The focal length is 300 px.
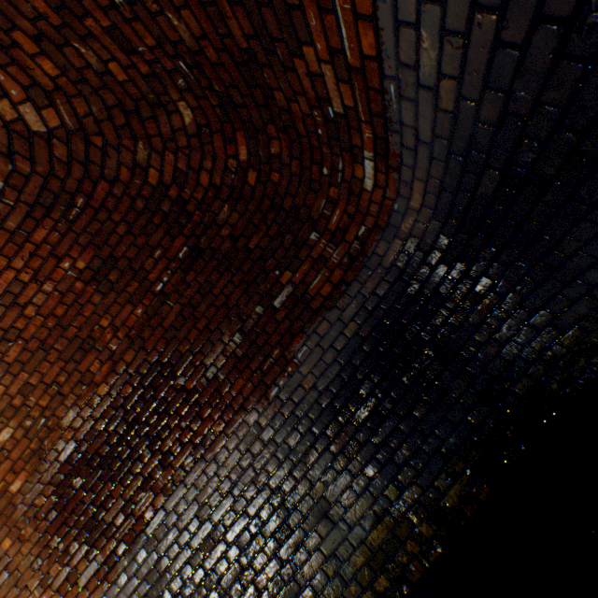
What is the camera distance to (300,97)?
1.87 meters

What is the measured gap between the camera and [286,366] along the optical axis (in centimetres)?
251

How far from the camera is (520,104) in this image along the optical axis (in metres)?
1.08

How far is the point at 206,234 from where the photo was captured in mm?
2830

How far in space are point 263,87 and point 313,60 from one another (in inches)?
21.5

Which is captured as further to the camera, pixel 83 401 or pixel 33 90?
pixel 83 401

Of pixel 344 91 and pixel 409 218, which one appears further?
pixel 409 218

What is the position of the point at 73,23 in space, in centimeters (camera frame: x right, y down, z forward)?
(-136, -166, 180)

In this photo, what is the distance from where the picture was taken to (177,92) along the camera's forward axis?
2.20 meters

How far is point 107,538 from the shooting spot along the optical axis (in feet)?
8.80

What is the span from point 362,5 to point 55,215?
2.77 meters

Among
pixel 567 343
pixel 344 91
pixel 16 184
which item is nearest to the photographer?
pixel 344 91

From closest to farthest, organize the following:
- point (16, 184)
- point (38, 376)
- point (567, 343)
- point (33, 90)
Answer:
1. point (567, 343)
2. point (33, 90)
3. point (16, 184)
4. point (38, 376)

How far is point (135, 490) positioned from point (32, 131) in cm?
307

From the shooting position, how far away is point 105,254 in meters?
2.76

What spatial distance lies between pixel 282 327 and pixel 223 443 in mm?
1099

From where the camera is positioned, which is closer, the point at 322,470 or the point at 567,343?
the point at 567,343

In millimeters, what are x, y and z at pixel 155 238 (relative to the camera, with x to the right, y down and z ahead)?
(-1346, -566, 2807)

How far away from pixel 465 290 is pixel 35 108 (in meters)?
3.35

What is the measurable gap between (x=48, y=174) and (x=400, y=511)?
12.2 feet

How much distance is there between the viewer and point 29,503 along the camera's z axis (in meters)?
2.91

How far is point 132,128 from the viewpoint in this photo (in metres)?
2.42

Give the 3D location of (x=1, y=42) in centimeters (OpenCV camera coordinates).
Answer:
(-184, -159, 185)
